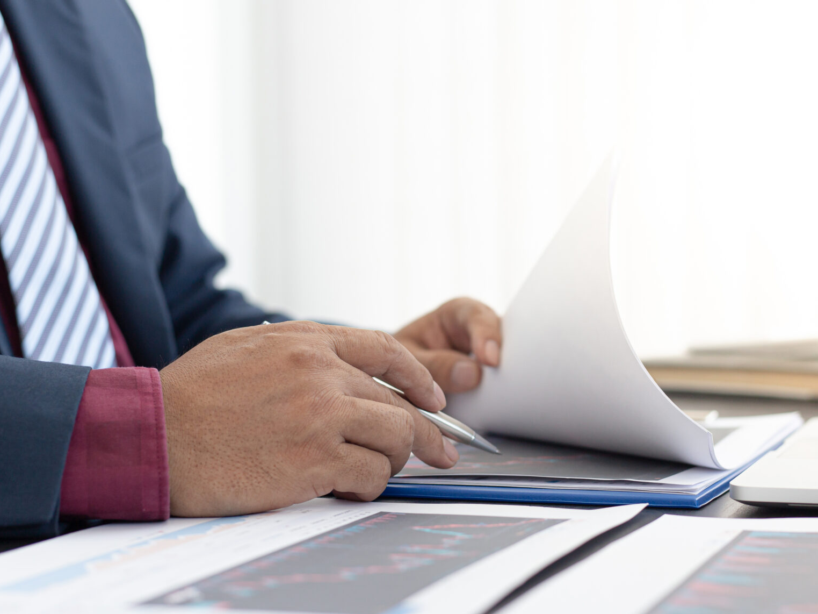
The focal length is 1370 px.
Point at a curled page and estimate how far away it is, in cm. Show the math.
Pixel: (581, 358)
Edge pixels: (543, 252), (614, 451)
Apparent size = √((614 − 543)² + (451 − 252)²) = 211 px
Real size ≈ 11.2 cm
Distance from the camera = focal length × real size / apparent size = 1370 × 11.2 / 211 = 72.7 cm
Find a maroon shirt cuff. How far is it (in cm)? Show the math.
Pixel: (118, 450)
Edge pixels: (109, 519), (128, 368)
Apparent size = √((128 − 109)² + (519 − 368)²) = 152 px
Real size ≈ 6.9 cm
Distance from the camera = focal length × real size / apparent size = 1370 × 6.9 / 152 = 62.2 cm
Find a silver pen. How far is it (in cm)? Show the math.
Pixel: (447, 424)
Edge pixels: (264, 321), (501, 453)
Apparent size = √((501 − 264)² + (453 − 321)²) = 271 px
Real size ≈ 14.6 cm
Distance from the camera = focal length × real size / apparent size = 1370 × 14.6 / 271 = 73.8 cm
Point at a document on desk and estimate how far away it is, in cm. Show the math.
Pixel: (596, 465)
Edge pixels: (395, 482), (801, 422)
Apparent size = √((801 − 395)² + (482 − 422)²) = 410 px
Real size ≈ 21.4 cm
Distance from the camera = focal length × real size / apparent size = 1370 × 21.4 / 410 = 71.5 cm
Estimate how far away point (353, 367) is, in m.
0.69
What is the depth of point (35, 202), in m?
0.91
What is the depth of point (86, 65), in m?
1.00
